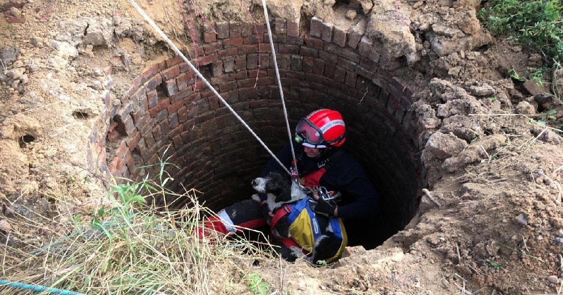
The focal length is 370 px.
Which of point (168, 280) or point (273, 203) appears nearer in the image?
point (168, 280)

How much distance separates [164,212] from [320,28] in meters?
2.27

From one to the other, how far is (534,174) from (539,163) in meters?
0.10

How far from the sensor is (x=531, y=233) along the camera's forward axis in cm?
167

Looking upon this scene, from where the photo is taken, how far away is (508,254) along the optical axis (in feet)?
5.56

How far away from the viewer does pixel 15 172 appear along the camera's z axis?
78.8 inches

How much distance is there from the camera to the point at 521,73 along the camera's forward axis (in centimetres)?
261

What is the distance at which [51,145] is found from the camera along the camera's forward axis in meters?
2.17

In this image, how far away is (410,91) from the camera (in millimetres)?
2922

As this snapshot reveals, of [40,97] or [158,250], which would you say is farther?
[40,97]

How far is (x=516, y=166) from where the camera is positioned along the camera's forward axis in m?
2.01

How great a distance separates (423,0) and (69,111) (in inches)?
109

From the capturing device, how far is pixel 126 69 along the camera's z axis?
9.59 feet

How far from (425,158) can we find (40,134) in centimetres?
240

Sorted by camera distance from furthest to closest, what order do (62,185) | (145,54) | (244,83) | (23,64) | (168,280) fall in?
1. (244,83)
2. (145,54)
3. (23,64)
4. (62,185)
5. (168,280)

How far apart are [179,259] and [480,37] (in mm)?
2593

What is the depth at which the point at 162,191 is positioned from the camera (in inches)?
68.4

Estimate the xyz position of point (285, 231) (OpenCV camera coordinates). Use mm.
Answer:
(35, 735, 3262)

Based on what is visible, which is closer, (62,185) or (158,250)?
(158,250)

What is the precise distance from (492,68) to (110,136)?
2904 millimetres

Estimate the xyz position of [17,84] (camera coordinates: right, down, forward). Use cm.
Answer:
(-170, -40, 238)

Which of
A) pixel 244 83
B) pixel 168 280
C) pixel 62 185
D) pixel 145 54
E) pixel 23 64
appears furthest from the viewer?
pixel 244 83

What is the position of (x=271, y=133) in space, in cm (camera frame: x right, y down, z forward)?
(-12, -17, 431)
